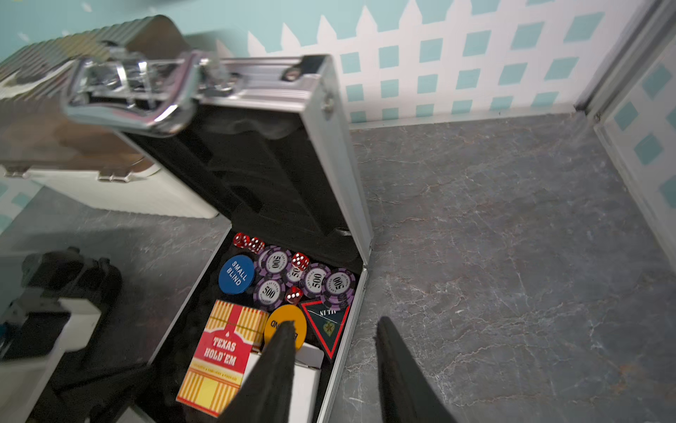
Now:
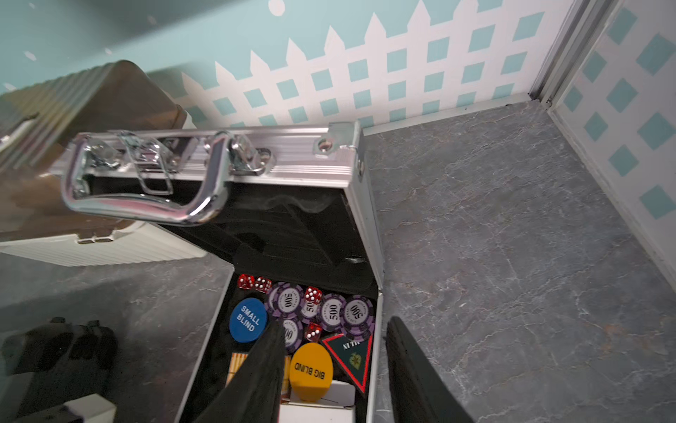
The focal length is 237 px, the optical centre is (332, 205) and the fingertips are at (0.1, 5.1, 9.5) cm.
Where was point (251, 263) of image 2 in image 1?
[247, 221]
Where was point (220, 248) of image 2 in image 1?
[220, 202]
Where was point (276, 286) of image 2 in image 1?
[268, 248]
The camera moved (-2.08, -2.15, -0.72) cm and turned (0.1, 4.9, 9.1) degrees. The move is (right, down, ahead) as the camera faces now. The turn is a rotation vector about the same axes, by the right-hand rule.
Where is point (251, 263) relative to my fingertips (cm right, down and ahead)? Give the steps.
In image 1: (247, 221)
Lens distortion: small, but non-square pixels can throw off triangulation
Depth by eye ≈ 30.7 cm
Right of the camera ≈ -10.4 cm
Down from the camera ≈ 7.0 cm
Offset = (right, down, depth) - fingertips = (-10.4, 7.0, 30.7) - (0.1, 5.1, 9.5) = (-10.5, 1.9, 21.2) cm
Would closing now pinch that exact spot? no
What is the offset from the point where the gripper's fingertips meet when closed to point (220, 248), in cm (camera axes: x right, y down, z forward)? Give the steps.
In image 1: (220, 202)
Lens distortion: small, but non-square pixels can throw off triangulation
Depth by eye ≈ 29.0 cm
Right of the camera ≈ -13.7 cm
Down from the camera ≈ 5.0 cm
Offset = (right, down, depth) - fingertips = (-13.7, 5.0, 29.0) - (0.1, 5.1, 9.5) = (-13.8, -0.1, 19.5) cm
Would closing now pinch that exact spot? no
